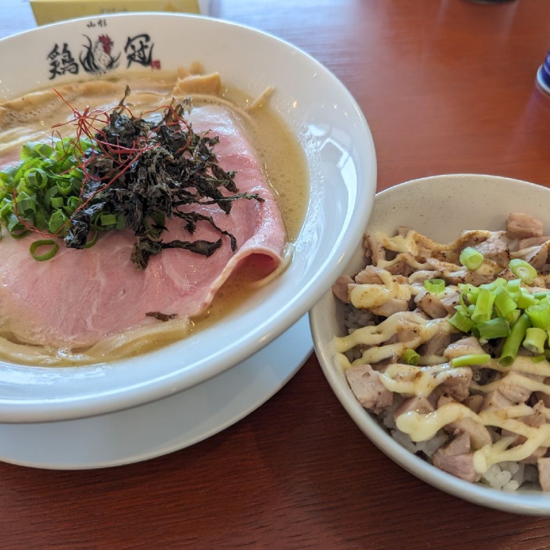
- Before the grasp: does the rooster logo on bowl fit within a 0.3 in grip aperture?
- No.
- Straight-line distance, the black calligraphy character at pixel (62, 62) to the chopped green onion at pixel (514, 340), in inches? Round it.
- Somewhere around 11 in.
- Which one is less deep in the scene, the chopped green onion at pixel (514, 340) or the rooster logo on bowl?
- That's the chopped green onion.
